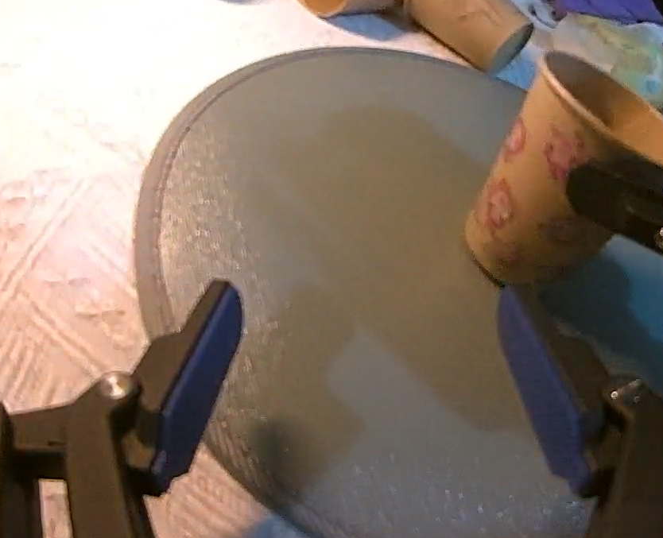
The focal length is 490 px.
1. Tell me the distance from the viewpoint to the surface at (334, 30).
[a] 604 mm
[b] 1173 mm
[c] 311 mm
c
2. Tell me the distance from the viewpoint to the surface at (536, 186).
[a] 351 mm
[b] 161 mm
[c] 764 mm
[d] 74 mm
b
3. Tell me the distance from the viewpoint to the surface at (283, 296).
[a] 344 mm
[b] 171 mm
b
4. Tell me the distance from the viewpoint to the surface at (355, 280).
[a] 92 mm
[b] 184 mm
b
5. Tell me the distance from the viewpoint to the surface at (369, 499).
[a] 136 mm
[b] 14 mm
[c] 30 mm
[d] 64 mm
a
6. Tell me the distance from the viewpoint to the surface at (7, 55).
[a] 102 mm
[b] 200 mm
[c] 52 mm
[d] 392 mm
b
